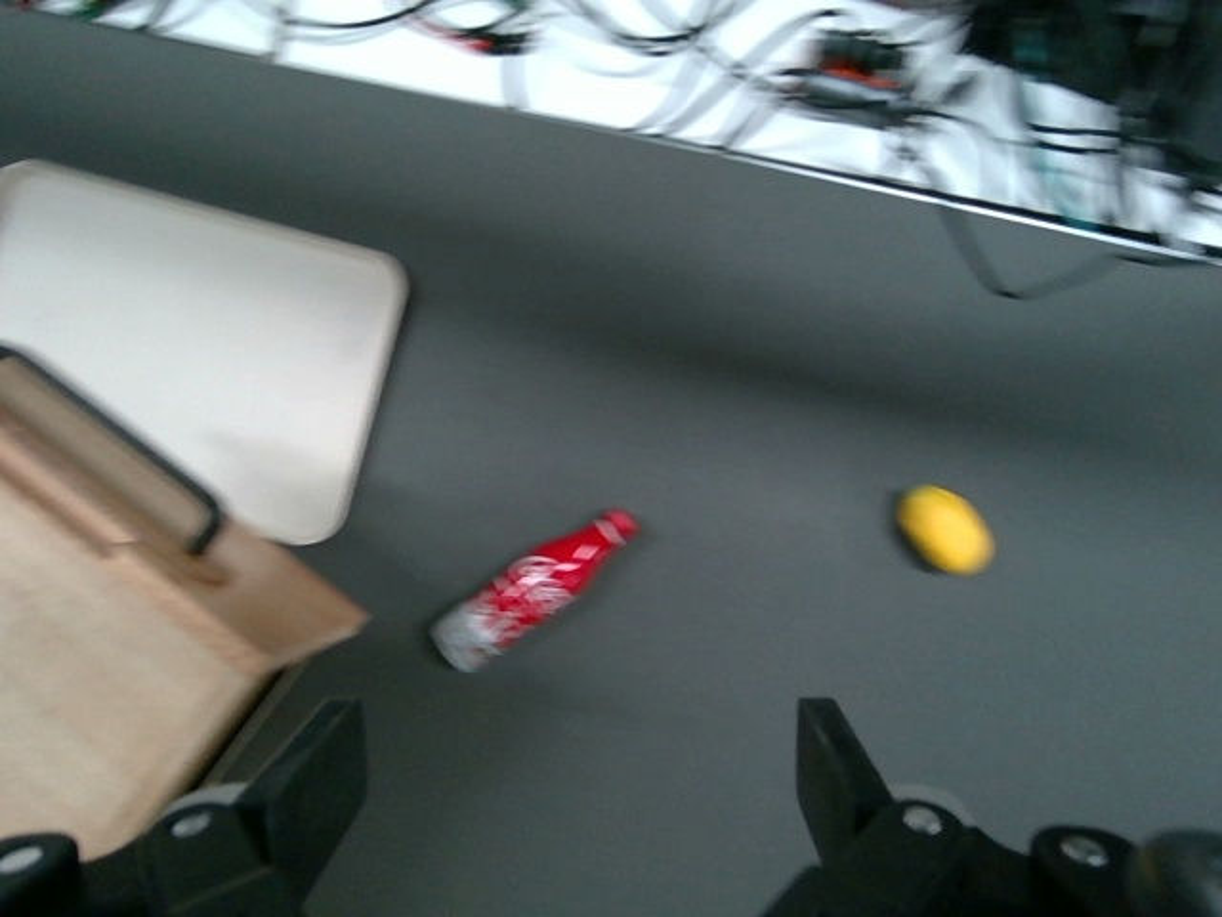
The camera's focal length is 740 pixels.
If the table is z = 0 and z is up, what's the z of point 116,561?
It's 31.6 cm up.

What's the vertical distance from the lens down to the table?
The camera is at 66.1 cm.

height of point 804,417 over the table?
It's 0.0 cm up.

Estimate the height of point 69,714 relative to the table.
It's 31.0 cm up.

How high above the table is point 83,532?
Its height is 31.4 cm.

